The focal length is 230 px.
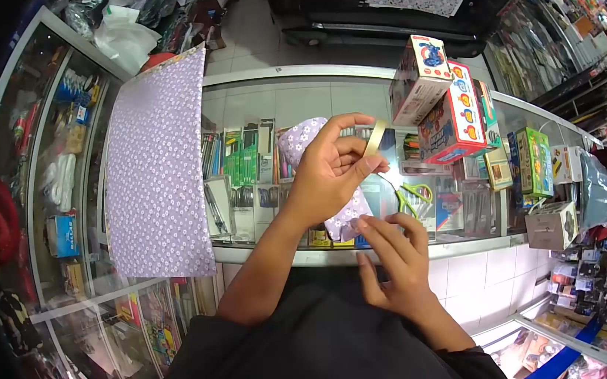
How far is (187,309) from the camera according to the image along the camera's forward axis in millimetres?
1191

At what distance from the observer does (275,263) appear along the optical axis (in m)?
0.294

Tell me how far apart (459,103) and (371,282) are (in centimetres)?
27.1

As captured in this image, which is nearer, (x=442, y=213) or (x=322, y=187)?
(x=322, y=187)

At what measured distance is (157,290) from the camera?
2.647 ft

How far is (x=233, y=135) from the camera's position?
61.0cm

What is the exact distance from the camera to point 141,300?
0.810 metres

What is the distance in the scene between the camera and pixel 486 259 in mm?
1262

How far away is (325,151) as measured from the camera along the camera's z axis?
24.5cm

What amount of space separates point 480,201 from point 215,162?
779 mm

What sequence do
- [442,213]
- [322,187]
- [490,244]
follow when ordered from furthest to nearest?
[442,213] → [490,244] → [322,187]

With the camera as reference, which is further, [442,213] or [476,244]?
[442,213]

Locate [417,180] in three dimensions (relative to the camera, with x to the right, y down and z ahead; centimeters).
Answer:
(30.2, -2.6, 55.4)

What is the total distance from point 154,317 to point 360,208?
1118 millimetres

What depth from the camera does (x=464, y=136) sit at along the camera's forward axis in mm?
239

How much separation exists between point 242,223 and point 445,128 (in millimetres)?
501

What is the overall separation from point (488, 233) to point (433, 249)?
1.213 feet

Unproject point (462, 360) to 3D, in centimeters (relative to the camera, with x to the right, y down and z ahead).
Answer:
(20.8, 23.2, 18.2)

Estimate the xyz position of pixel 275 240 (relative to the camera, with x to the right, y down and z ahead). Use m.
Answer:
(-0.036, 0.063, 0.277)

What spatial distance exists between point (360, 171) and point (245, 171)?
41.5 centimetres

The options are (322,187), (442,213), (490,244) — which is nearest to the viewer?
(322,187)

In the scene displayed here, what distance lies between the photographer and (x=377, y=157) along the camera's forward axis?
25.0 centimetres
